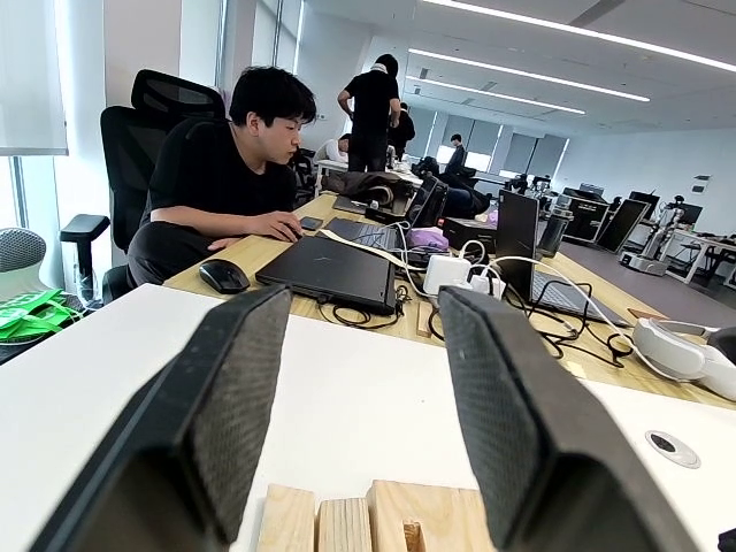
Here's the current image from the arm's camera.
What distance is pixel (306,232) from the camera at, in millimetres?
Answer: approx. 1043 millimetres
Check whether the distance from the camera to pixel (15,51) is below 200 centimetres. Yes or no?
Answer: yes
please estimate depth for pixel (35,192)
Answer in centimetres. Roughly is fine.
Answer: approx. 136 centimetres
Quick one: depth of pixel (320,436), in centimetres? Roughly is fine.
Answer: approx. 33 centimetres
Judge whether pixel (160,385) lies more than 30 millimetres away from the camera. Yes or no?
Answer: yes
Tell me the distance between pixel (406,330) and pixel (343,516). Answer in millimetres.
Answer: approx. 360 millimetres
